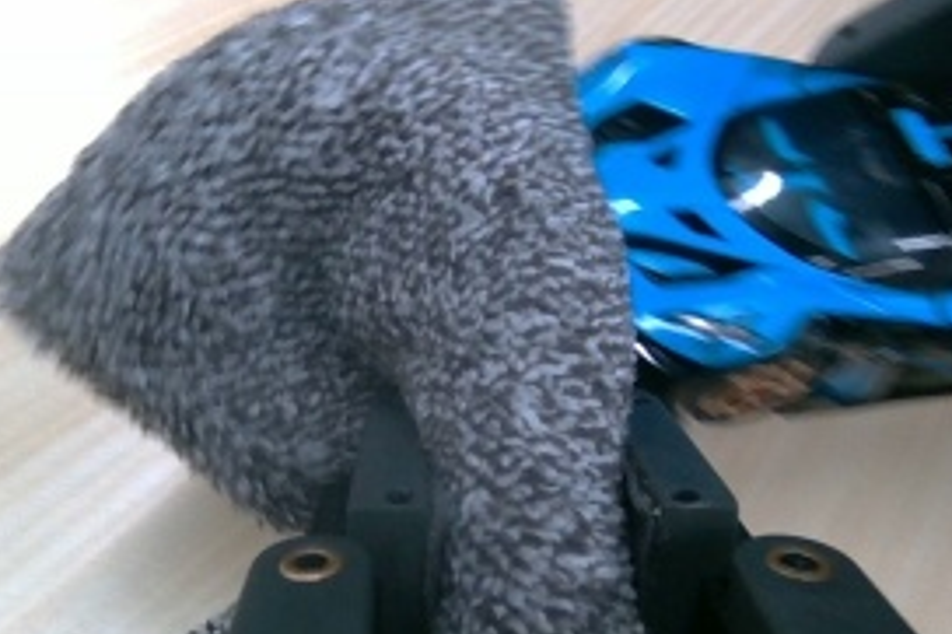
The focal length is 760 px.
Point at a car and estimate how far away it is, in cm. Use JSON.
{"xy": [880, 225], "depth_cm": 12.1}
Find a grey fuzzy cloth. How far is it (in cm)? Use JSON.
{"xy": [323, 232], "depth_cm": 9.5}
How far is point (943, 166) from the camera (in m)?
0.126
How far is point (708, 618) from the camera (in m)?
0.072
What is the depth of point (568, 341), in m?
0.080
